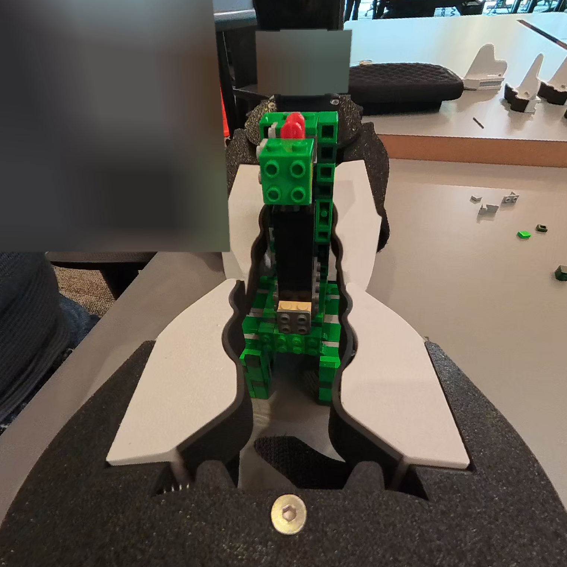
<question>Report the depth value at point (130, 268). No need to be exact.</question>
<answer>40 cm</answer>
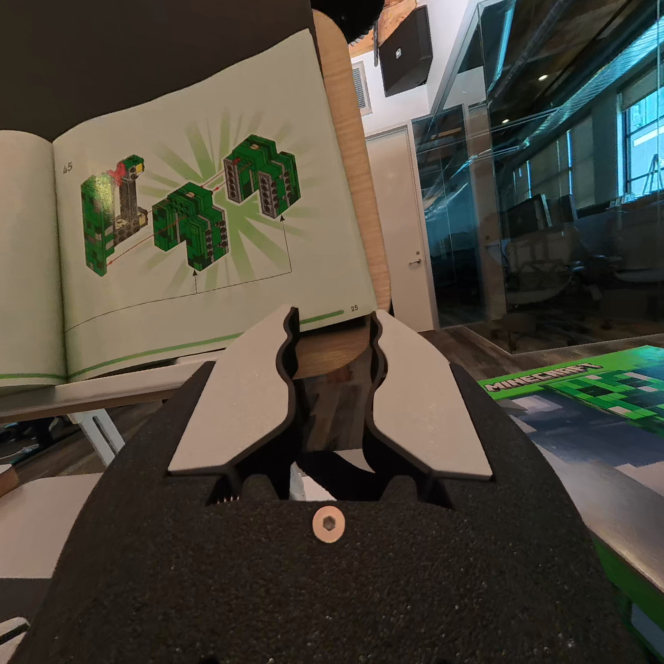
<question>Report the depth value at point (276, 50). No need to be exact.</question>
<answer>17 cm</answer>
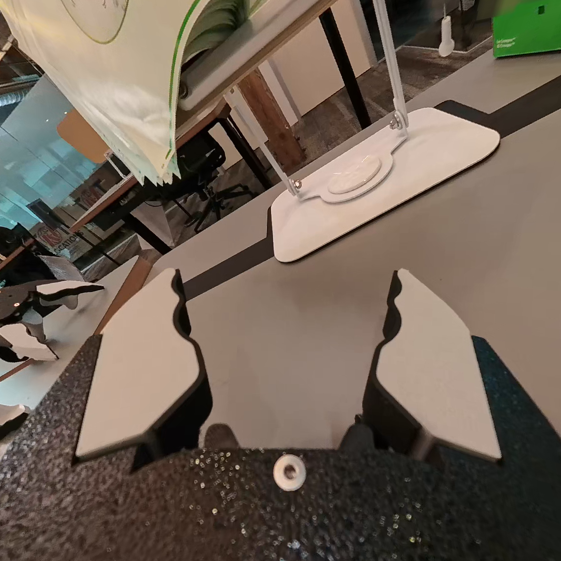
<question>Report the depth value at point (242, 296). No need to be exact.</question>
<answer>29 cm</answer>
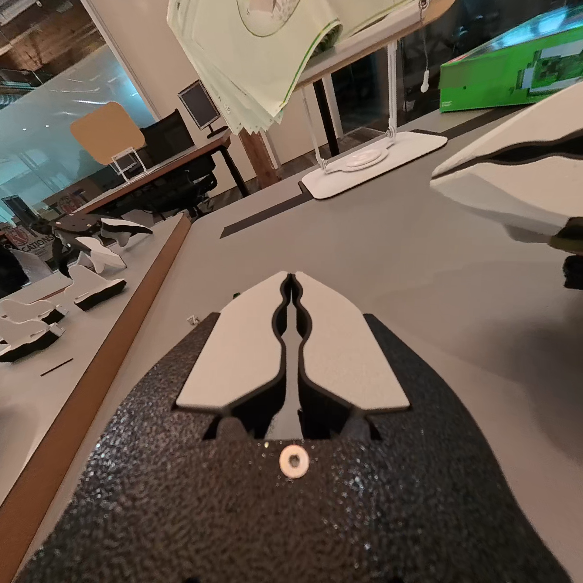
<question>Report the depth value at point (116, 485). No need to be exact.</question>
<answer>5 cm</answer>
